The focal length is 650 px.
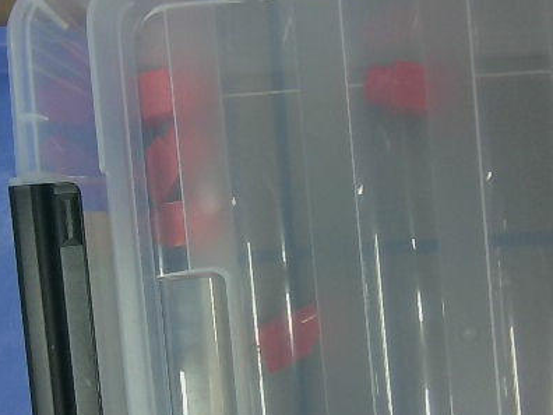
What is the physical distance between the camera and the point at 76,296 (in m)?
0.297

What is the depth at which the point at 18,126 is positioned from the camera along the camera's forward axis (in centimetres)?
29.9

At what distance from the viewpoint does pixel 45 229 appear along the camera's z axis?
29.3 centimetres

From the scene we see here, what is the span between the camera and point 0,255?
471 mm

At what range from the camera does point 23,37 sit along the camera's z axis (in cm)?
29.9

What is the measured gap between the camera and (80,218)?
11.77 inches

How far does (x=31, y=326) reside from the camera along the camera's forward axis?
0.291 m
